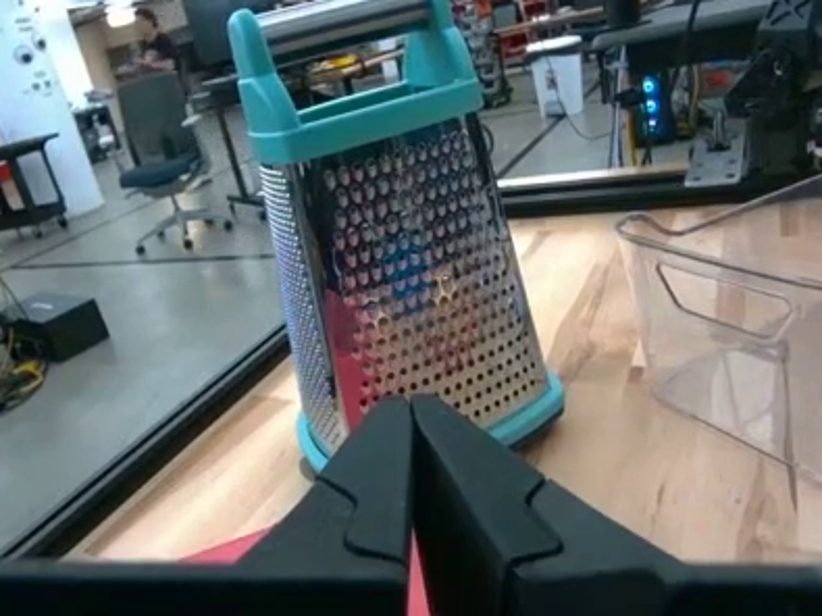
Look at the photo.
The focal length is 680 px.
The perforated metal grater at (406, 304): still ahead of the fingertips after they advance 17 centimetres in the direction they face? -> Yes
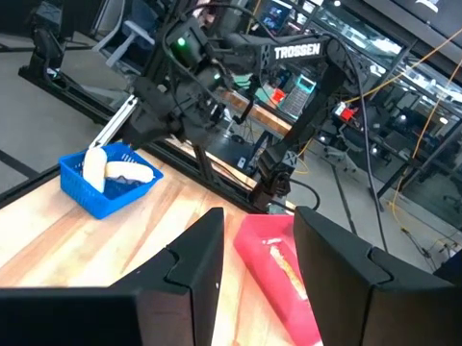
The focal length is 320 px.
The blue basket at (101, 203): still ahead of the fingertips after they advance 14 centimetres in the direction they face? -> Yes
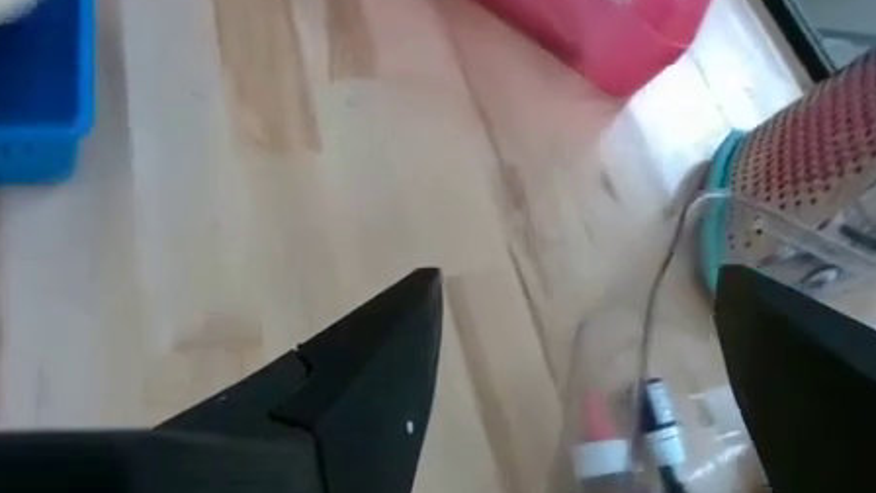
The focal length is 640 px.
The blue basket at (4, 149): still ahead of the fingertips after they advance 30 centimetres in the direction they face? -> No
